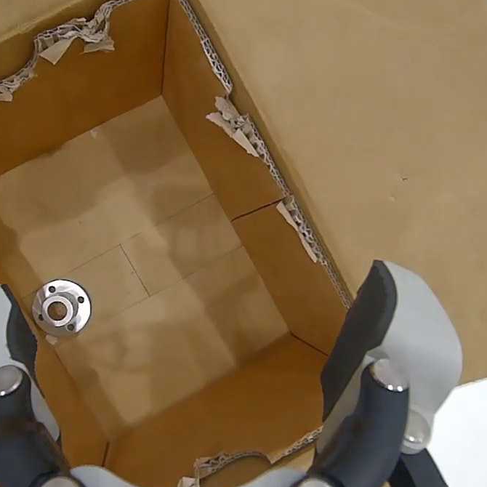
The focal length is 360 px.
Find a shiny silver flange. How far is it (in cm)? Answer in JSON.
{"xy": [61, 309], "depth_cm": 35.2}
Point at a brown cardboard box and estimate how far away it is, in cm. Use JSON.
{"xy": [332, 8], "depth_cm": 18.4}
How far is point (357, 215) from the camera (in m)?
0.21
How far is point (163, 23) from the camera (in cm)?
24.5
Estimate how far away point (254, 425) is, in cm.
27.3
